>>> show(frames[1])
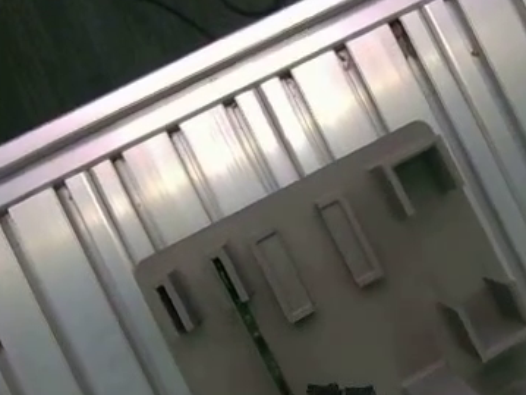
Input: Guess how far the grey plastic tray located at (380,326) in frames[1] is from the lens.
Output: 359 millimeters
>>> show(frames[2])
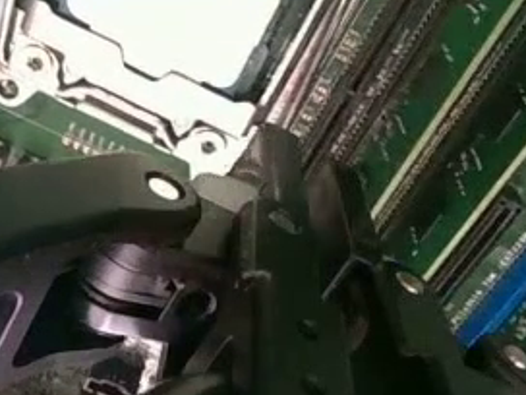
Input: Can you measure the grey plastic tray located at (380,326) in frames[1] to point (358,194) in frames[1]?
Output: 83 millimeters
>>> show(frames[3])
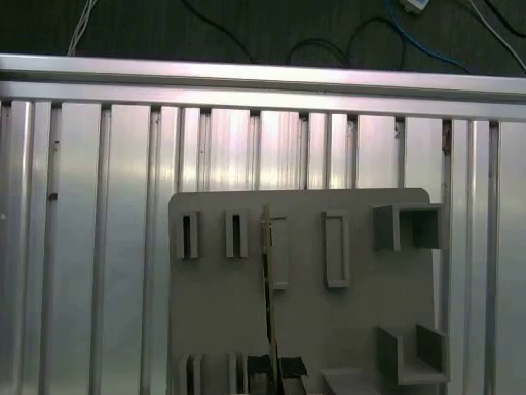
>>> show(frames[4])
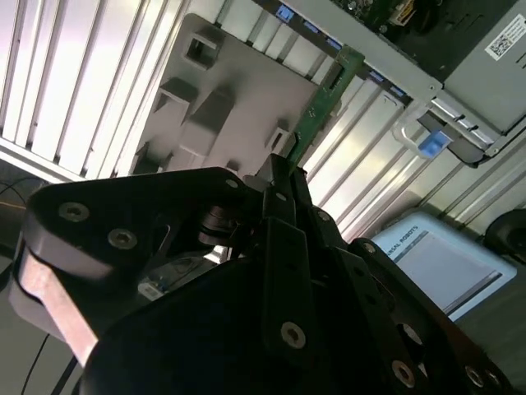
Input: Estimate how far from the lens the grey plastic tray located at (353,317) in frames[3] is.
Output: 318 millimeters
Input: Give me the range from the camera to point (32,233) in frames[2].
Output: 92 millimeters
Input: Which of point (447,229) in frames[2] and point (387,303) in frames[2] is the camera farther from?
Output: point (447,229) in frames[2]
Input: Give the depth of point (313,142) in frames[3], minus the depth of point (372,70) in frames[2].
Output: 152 millimeters
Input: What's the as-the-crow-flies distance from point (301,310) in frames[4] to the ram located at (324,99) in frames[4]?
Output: 119 millimeters
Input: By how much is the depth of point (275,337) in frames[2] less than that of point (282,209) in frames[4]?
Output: 25 millimeters
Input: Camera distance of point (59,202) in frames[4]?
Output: 75 millimeters
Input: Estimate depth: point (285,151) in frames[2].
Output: 155 millimeters
